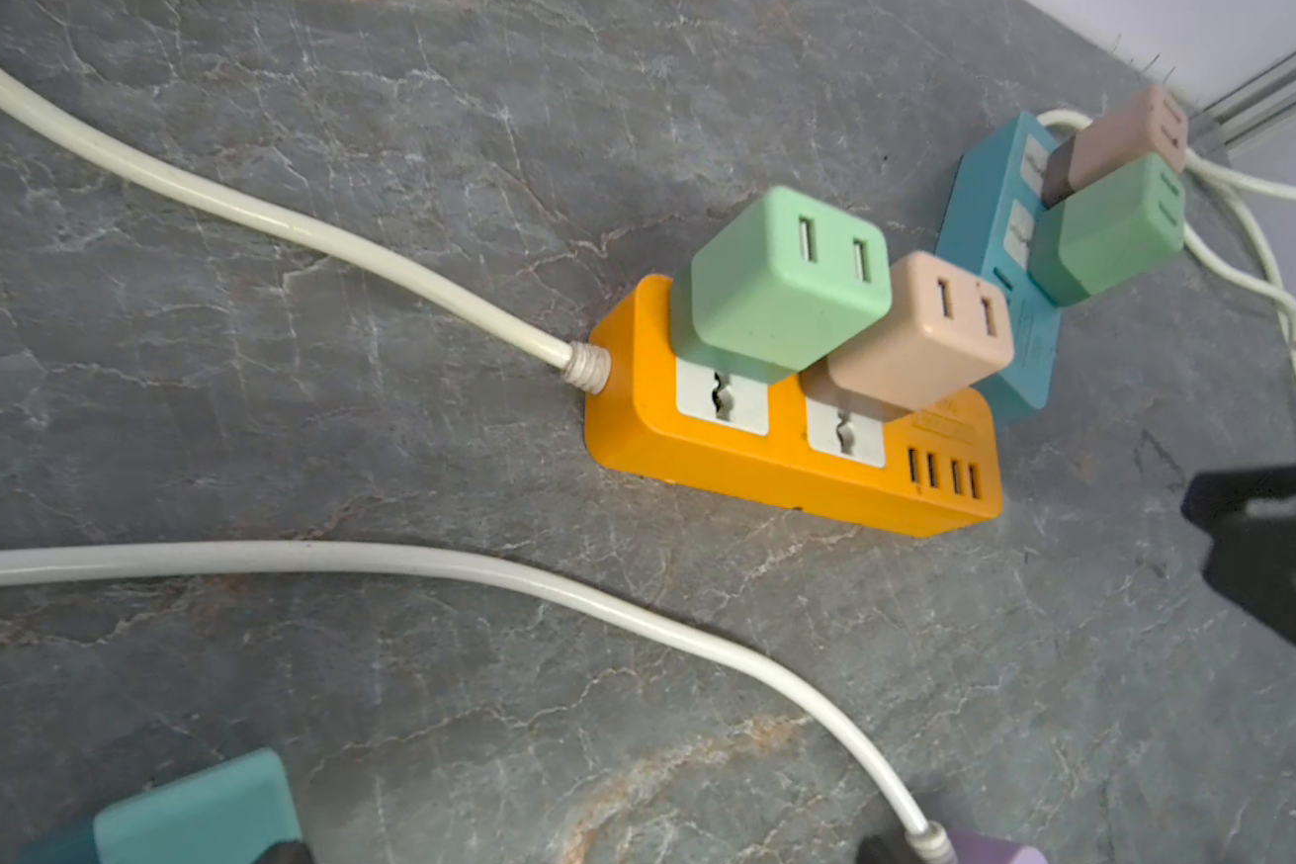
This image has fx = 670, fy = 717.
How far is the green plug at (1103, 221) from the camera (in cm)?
27.7
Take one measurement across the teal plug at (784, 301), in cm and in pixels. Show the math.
True span ≈ 4.3 cm
Opposite edges: (726, 227), (826, 354)
Span in the image = √((826 - 726)² + (354 - 227)²) = 162 px
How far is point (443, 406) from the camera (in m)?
0.20
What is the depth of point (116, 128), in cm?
17.5
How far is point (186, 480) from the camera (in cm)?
16.3
